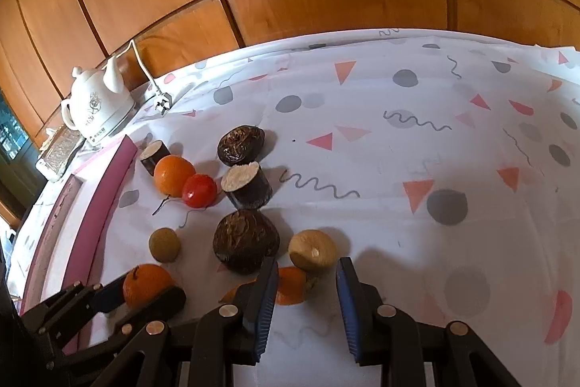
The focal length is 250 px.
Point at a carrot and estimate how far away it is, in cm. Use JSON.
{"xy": [290, 284], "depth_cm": 12.4}
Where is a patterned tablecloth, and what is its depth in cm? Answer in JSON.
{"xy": [451, 159], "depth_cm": 17.2}
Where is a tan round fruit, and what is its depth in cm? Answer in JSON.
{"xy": [312, 250], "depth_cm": 12.9}
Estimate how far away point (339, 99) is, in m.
0.253
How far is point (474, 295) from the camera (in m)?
0.108
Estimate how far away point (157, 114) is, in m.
0.369
